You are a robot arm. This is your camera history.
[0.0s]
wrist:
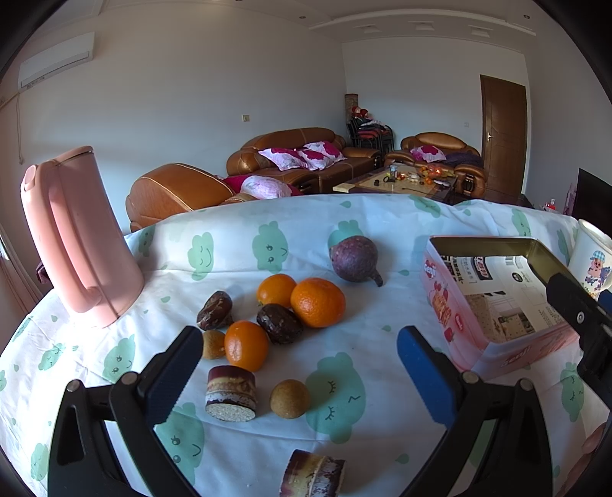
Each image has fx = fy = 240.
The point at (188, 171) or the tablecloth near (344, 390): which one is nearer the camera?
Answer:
The tablecloth near (344, 390).
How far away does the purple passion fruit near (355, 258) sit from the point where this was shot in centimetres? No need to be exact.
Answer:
Roughly 22 cm.
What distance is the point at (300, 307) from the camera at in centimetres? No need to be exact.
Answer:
Roughly 19 cm.
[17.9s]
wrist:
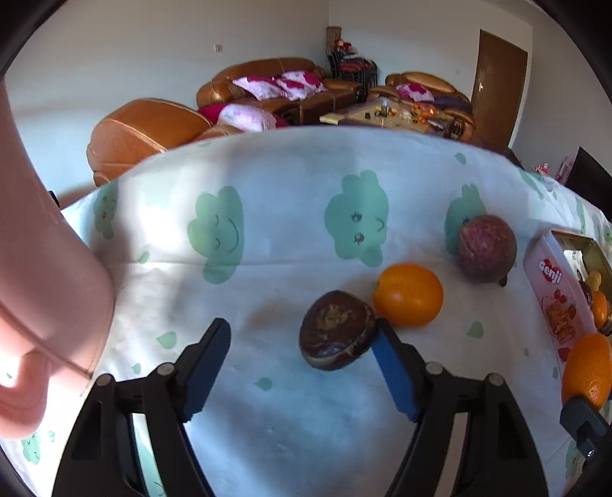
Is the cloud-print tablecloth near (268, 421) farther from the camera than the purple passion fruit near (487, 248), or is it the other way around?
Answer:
The purple passion fruit.
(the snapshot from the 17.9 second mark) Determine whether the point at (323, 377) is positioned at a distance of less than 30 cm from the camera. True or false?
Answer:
True.
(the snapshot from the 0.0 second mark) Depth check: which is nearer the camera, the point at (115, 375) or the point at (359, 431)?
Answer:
The point at (359, 431).
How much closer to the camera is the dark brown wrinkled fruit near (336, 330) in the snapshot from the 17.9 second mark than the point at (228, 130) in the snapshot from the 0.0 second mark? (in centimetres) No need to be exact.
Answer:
218 cm.
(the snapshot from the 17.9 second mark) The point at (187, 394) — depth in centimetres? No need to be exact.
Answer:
Roughly 6 cm.
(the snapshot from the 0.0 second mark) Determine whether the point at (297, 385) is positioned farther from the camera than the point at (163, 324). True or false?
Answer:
False.
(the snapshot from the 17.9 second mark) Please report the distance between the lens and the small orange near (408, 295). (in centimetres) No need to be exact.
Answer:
Roughly 11 cm.
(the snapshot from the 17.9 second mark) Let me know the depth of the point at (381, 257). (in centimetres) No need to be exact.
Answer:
Roughly 15 cm.
